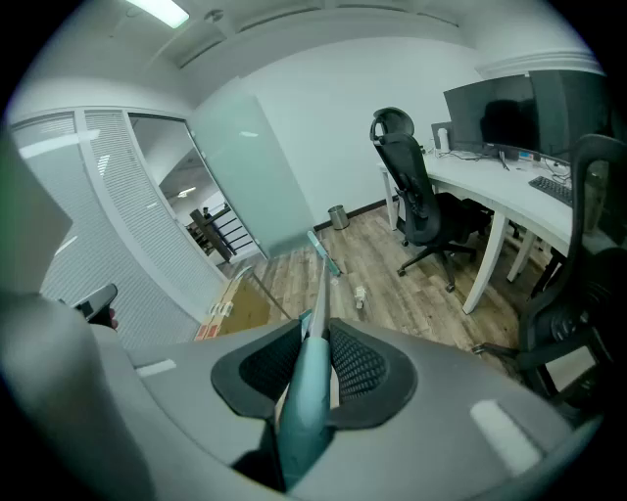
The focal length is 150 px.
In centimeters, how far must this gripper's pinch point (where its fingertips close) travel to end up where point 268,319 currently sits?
141.4

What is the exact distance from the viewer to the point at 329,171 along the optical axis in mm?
1908

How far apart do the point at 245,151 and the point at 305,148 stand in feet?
2.490

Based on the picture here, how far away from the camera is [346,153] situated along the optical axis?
1.779 m

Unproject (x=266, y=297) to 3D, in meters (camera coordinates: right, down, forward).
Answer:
(-0.551, 0.577, 1.555)

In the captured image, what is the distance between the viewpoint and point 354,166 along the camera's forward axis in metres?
1.875

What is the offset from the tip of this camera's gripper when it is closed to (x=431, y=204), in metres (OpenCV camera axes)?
(0.605, -0.269, 0.531)

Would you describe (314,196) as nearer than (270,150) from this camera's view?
No

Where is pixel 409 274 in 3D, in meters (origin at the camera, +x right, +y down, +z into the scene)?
(0.764, 0.229, 1.076)

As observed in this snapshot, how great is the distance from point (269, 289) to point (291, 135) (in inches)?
77.01

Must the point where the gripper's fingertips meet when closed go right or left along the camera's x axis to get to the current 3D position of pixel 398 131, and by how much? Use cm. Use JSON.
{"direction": "right", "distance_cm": 40.2}

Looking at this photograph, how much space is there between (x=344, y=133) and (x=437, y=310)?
2.140 m

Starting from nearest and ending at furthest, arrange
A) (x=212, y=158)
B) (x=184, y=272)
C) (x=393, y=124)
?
(x=393, y=124)
(x=184, y=272)
(x=212, y=158)

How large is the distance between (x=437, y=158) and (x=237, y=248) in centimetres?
325.2

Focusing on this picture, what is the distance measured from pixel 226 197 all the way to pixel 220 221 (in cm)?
92.1

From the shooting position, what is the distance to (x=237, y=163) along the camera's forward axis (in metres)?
1.572

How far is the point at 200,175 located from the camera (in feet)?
12.453

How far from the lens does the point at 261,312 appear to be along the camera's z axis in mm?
1235

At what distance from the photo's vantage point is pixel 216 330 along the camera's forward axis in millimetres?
768

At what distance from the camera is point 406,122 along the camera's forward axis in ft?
1.589

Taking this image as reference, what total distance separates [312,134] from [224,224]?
2144 millimetres

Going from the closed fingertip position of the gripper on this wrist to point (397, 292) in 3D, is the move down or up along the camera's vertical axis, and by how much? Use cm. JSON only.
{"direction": "down", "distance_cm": 29.2}

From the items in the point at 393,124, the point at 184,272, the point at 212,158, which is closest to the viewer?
the point at 393,124

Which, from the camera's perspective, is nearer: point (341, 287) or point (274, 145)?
point (341, 287)

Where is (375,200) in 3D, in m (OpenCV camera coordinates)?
(0.917, -0.718, 2.132)

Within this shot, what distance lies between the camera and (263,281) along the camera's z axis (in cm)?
184.6

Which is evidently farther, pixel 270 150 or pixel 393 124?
pixel 270 150
